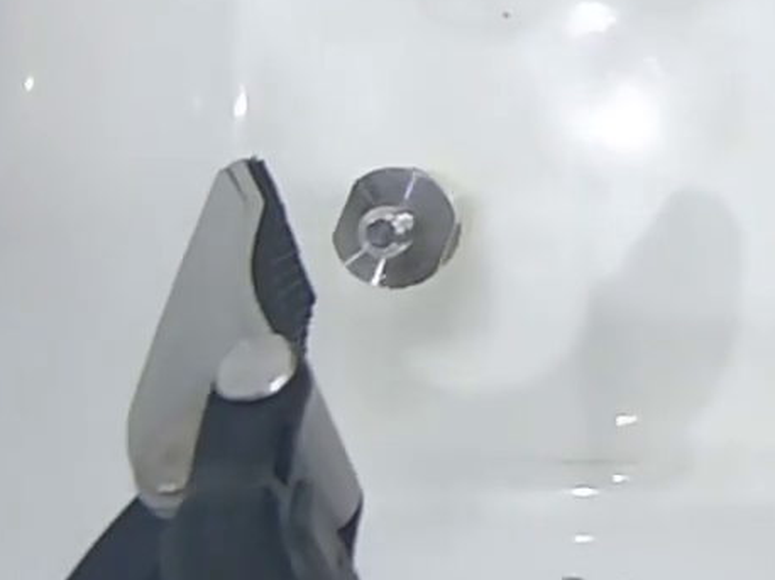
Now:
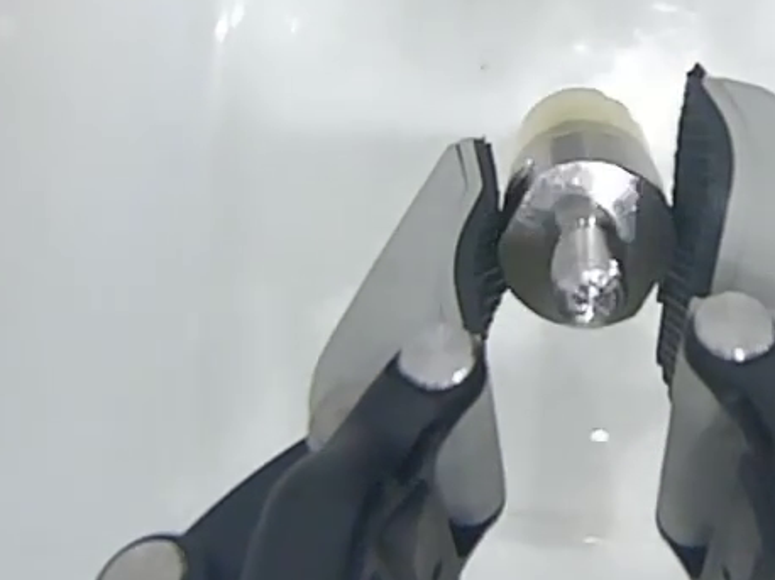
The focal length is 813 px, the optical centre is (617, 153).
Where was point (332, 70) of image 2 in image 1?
[356, 30]
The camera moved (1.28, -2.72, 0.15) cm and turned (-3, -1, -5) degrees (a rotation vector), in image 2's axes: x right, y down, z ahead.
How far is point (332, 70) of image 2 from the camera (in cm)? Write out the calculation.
In image 1: (356, 30)
Lens distortion: small
Without the rotation = (356, 30) rotated by (3, 1, 5) degrees = (383, -35)
Parallax in y = -35 − 70 = -105 px
Pixels from centre = -35 − 153 = -188 px
Depth = (focal length × move down − pixels from centre × move ahead) ÷ parallax = (813 × (-2.72) − (-188) × 0.15) ÷ (-105) = (-2211.36 − (-28.2)) ÷ (-105) = -2183.16 ÷ (-105) = 20.8 cm
